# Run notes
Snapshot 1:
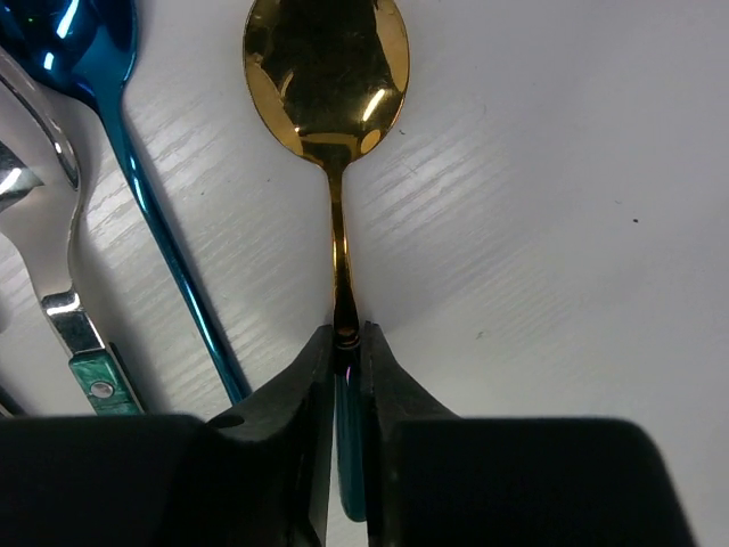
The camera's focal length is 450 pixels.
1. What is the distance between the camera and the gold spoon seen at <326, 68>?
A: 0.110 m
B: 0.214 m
A: 0.110 m
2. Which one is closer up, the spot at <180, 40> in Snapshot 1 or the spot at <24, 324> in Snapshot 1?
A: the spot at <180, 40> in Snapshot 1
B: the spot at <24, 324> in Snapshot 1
A: the spot at <180, 40> in Snapshot 1
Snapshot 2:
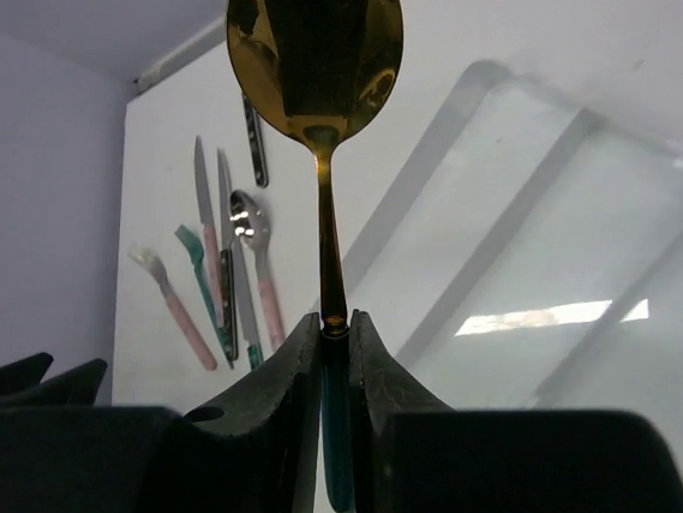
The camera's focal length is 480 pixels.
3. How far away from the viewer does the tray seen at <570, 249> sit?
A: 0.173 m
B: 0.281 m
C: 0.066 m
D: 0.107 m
B: 0.281 m
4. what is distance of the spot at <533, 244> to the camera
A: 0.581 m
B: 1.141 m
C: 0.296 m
C: 0.296 m
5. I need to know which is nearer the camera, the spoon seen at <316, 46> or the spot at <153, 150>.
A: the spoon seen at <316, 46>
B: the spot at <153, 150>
A: the spoon seen at <316, 46>
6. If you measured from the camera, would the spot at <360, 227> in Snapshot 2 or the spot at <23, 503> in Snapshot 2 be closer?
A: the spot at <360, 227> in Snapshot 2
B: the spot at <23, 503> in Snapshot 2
B: the spot at <23, 503> in Snapshot 2
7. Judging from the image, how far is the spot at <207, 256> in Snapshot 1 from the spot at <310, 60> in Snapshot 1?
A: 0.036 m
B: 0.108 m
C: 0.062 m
C: 0.062 m
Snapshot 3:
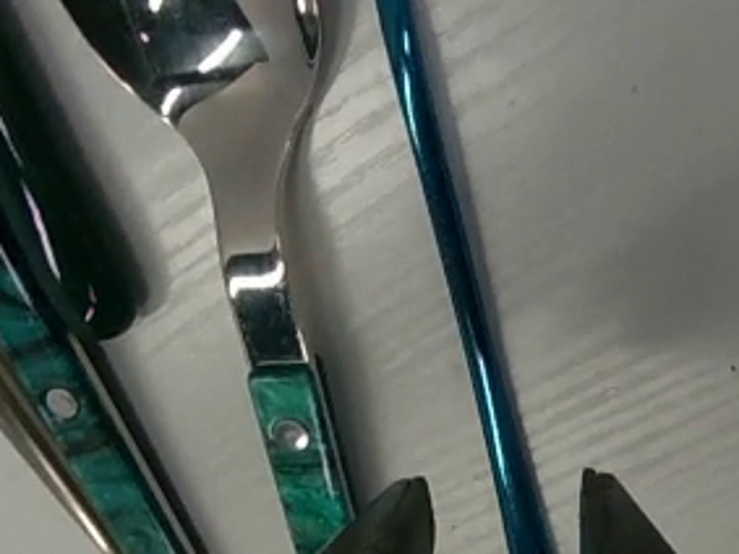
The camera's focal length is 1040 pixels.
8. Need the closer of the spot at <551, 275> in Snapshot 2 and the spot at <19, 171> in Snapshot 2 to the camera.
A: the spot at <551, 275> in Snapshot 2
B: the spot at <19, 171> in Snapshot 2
A: the spot at <551, 275> in Snapshot 2
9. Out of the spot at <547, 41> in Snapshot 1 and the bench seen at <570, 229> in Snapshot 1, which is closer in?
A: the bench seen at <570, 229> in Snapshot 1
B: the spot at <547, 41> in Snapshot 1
B: the spot at <547, 41> in Snapshot 1
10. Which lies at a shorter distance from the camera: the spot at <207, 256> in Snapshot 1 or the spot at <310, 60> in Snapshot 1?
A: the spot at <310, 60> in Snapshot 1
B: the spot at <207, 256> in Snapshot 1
A: the spot at <310, 60> in Snapshot 1
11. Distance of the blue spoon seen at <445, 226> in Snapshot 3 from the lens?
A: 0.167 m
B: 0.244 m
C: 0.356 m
A: 0.167 m
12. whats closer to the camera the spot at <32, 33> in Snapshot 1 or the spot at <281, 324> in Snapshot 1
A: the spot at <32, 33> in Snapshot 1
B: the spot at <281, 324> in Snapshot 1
A: the spot at <32, 33> in Snapshot 1
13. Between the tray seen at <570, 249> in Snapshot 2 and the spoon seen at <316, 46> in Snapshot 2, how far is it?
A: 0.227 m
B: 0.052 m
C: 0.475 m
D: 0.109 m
A: 0.227 m
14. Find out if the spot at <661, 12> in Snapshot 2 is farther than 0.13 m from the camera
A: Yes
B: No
A: Yes
